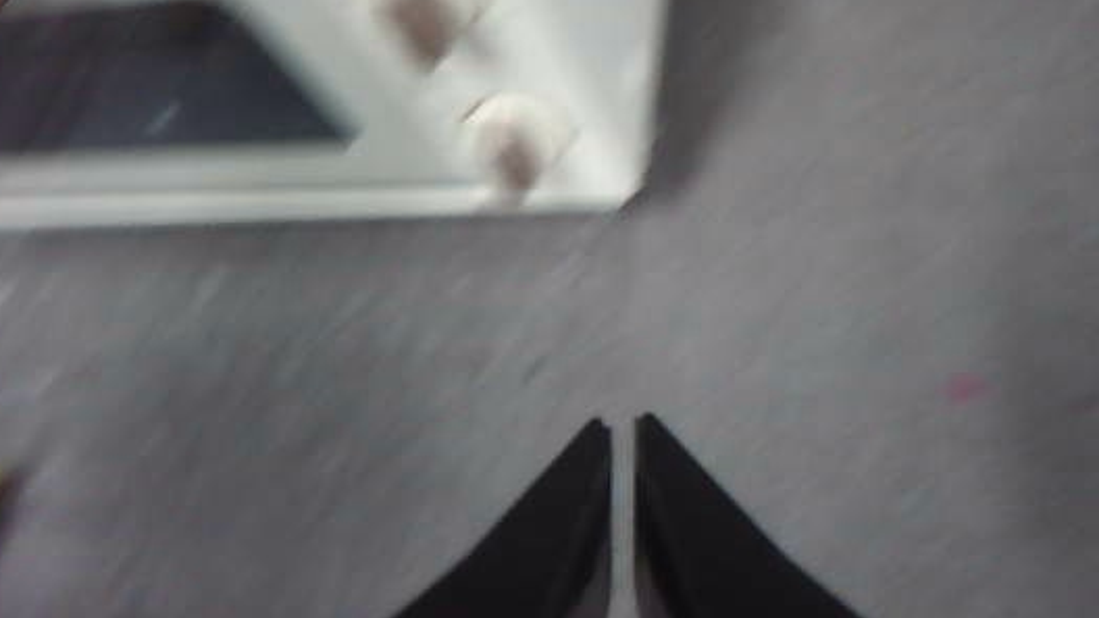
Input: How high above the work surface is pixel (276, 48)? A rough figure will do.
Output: It's 12 cm up.
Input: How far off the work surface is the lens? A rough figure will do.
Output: It's 32 cm up.
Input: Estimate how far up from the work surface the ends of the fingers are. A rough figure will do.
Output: The tips are 21 cm up.
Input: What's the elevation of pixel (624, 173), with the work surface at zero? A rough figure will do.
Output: It's 5 cm up.
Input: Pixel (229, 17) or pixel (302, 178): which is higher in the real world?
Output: It's pixel (229, 17).
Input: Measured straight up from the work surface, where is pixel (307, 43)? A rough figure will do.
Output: Its height is 13 cm.
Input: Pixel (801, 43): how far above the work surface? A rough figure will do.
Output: It's 0 cm up.
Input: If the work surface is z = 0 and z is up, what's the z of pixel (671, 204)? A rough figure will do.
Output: Its height is 0 cm.
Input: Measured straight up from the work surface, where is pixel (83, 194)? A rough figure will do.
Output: It's 3 cm up.
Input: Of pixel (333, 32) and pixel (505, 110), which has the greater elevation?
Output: Pixel (333, 32) is higher.
